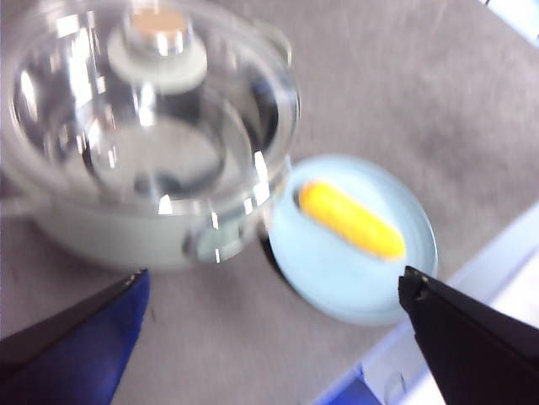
Would a hand coming straight in from the left edge of the frame pass the lid at (150,107)'s horizontal position before reaching the yellow corn at (322,202)'s?
1. no
2. yes
2
Going left to right through the image, is the lid at (150,107) the first of the yellow corn at (322,202) and the lid at (150,107) you would count?
1. no
2. yes
2
